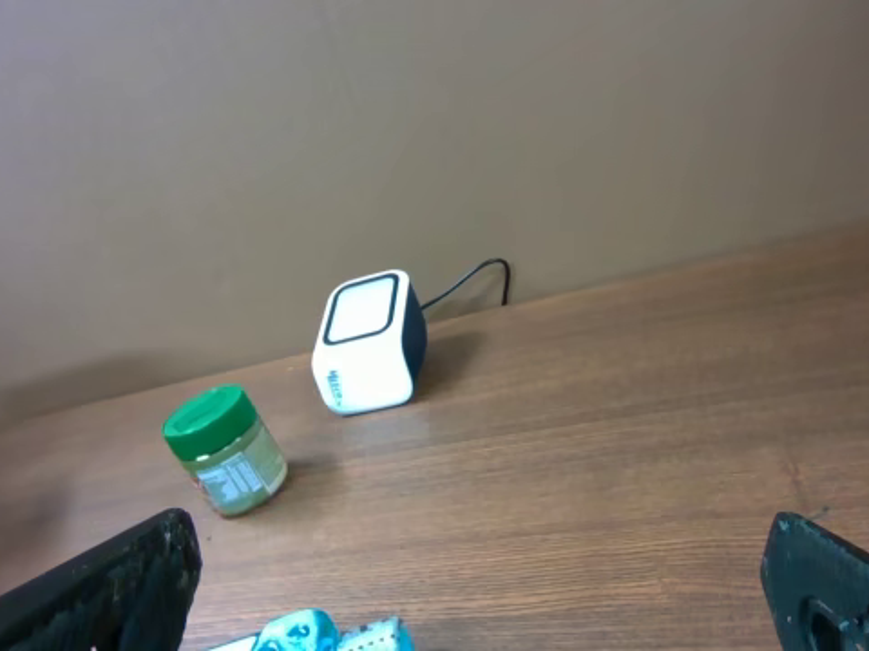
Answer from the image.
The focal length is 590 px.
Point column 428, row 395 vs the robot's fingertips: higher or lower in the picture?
Point column 428, row 395 is higher in the picture.

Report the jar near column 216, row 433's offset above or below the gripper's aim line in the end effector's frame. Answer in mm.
Go 178 millimetres down.

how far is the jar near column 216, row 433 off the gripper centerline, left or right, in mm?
Maybe 195 millimetres left.

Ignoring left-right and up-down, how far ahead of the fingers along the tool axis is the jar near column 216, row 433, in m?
About 0.281 metres.

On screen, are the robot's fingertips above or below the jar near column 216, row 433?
In the shot, the robot's fingertips are below the jar near column 216, row 433.

